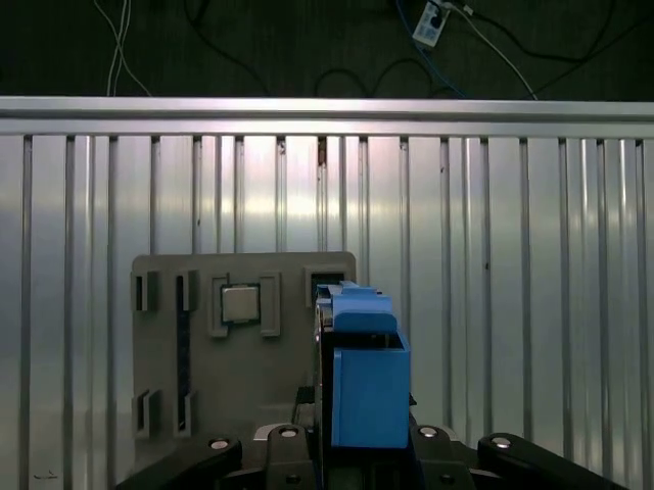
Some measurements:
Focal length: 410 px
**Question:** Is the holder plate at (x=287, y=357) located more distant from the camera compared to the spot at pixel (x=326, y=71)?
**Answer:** No.

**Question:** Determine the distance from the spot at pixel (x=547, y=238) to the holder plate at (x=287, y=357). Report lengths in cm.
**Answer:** 27.9 cm.

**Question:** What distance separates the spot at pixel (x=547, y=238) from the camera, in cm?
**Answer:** 39.9 cm.

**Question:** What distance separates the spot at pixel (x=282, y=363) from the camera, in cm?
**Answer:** 37.6 cm.

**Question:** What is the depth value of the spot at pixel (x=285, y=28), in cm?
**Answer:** 122.4 cm.

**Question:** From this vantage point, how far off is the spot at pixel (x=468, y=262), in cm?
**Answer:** 39.7 cm.

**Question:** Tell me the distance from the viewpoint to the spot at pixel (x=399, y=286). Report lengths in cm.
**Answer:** 39.2 cm.

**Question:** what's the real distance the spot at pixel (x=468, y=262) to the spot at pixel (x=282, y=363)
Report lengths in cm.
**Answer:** 20.4 cm.

